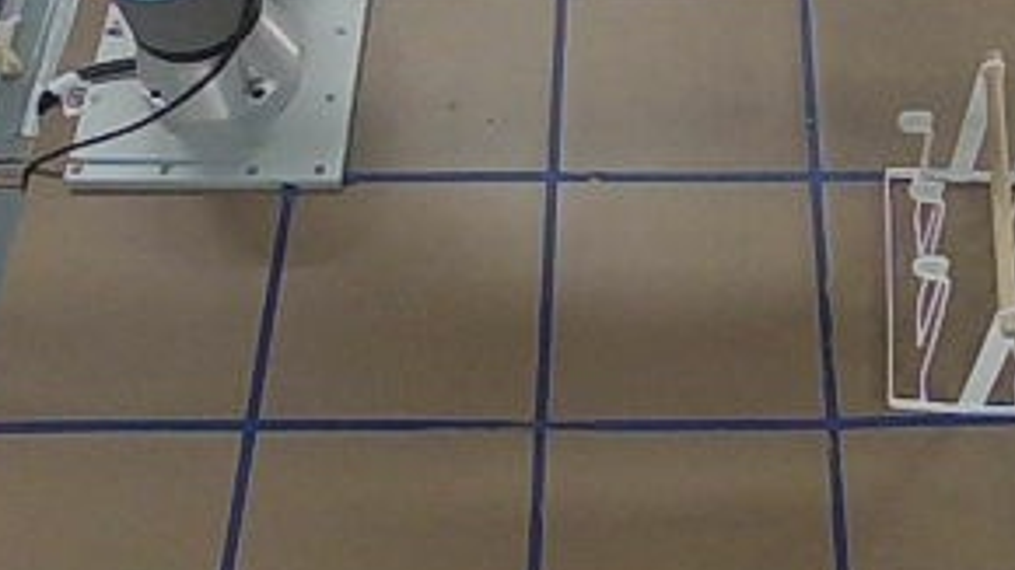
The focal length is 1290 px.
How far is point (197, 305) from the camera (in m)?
1.119
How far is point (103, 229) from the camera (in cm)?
115.4
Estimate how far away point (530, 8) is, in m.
1.274
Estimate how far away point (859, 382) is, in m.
1.076
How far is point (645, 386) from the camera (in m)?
1.078
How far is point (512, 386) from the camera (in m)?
1.080
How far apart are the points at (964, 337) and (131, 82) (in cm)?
79.5
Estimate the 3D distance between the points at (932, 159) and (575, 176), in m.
0.326
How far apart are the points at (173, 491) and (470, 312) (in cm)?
27.7
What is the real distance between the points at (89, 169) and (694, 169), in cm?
55.3
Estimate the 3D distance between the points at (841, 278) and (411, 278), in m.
0.377
